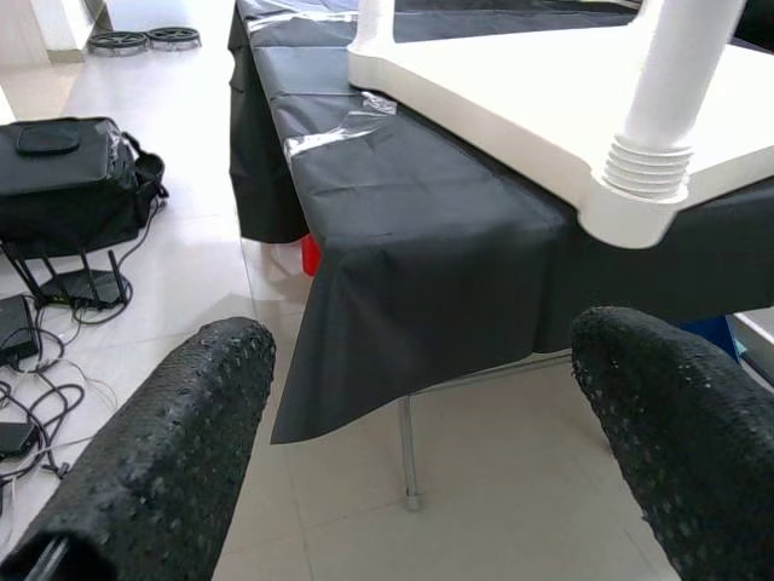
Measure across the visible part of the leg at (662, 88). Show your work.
Real size ≈ 3.5 cm
Opposite edges: (637, 80), (701, 102)
Apparent size = √((701 - 637)² + (102 - 80)²) = 68 px
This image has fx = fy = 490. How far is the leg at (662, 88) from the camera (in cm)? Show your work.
Distance = focal length · real size / apparent size = 490 · 3.5 / 68 = 25.2 cm
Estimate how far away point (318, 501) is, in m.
0.915
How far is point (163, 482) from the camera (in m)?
0.060
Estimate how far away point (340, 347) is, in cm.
30.0
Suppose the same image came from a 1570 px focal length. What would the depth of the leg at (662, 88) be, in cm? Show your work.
Distance = focal length · real size / apparent size = 1570 · 3.5 / 68 = 80.8 cm
